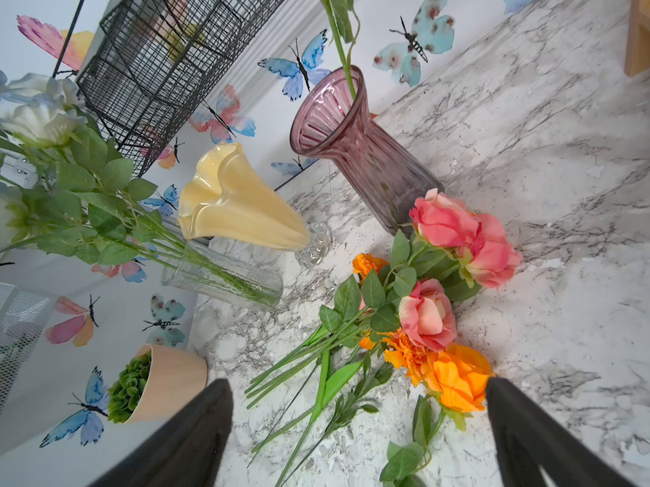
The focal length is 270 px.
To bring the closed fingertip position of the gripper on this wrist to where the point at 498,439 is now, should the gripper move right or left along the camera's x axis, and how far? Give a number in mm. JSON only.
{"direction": "right", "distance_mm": 49}

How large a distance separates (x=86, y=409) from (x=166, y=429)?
0.795m

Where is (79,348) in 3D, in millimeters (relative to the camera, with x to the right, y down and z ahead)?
(-546, 219, 675)

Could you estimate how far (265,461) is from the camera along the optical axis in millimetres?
442

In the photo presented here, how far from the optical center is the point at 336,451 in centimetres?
36.5

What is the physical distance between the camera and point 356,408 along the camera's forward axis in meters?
0.365

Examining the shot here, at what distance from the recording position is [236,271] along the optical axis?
0.507 meters

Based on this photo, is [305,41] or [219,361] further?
[219,361]

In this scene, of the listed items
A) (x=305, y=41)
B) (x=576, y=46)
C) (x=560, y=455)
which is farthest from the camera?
(x=305, y=41)

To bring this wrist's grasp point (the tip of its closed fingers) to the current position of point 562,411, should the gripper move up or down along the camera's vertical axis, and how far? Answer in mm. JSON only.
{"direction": "down", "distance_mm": 92}

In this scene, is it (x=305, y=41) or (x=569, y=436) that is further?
(x=305, y=41)

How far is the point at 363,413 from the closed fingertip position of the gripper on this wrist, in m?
0.309

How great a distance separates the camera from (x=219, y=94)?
57.9 centimetres

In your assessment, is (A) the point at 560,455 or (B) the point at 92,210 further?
(B) the point at 92,210

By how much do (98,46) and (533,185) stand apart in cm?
68.6

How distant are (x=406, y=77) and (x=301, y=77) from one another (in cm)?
20.4

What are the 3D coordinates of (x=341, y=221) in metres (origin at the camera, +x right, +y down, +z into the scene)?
(0.035, -0.040, 0.523)

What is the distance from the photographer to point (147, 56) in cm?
50.8

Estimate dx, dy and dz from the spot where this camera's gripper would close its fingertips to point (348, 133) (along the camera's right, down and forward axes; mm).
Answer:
(13, -145, 156)

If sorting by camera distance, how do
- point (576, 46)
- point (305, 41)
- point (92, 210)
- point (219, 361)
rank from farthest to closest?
point (219, 361), point (305, 41), point (92, 210), point (576, 46)

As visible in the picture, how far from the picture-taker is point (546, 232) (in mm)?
281

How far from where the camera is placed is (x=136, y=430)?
68.7 centimetres

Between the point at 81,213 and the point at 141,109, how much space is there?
9.82 inches

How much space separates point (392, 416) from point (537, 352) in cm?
17.9

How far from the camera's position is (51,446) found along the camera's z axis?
0.599 meters

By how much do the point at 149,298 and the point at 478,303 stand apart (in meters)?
0.831

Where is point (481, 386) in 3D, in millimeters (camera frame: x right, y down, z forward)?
(146, 123, 240)
